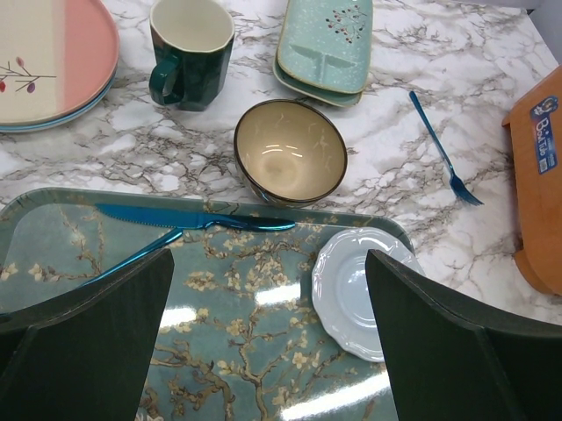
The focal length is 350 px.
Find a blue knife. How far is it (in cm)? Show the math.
Position in the image: (170, 218)
Opposite edges: (102, 212), (289, 229)
Span in pixels = sqrt((289 - 102)^2 + (229 - 212)^2) = 188 px
Real span ≈ 20.3 cm
Depth = focal length * real span / span in pixels = 350 * 20.3 / 188 = 37.8 cm
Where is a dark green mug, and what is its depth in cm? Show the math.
Position in the image: (191, 31)
Opposite edges: (156, 55), (229, 56)
Span in pixels = sqrt((229 - 156)^2 + (56 - 55)^2) = 73 px
Real span ≈ 7.6 cm
Depth = focal length * real span / span in pixels = 350 * 7.6 / 73 = 36.4 cm
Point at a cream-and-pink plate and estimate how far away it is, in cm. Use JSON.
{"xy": [59, 46], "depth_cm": 39.4}
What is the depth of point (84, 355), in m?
0.086
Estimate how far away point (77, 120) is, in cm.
39.3
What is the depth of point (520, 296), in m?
0.469
